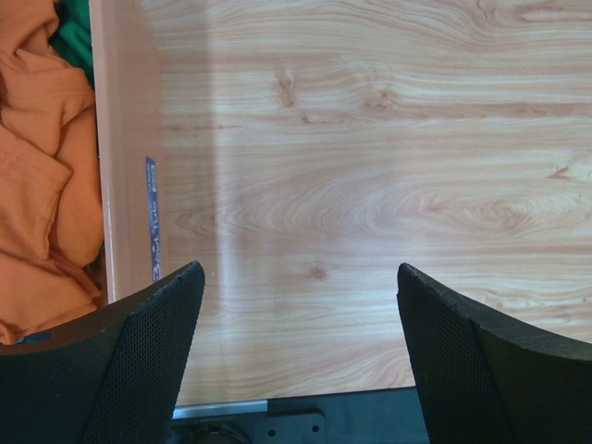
In this image, the depth of the cloth at pixel x=50, y=191 is roughly 24.9 cm.
The off-center distance of the cloth at pixel x=50, y=191 from the gripper centerline is 17.5 cm left.
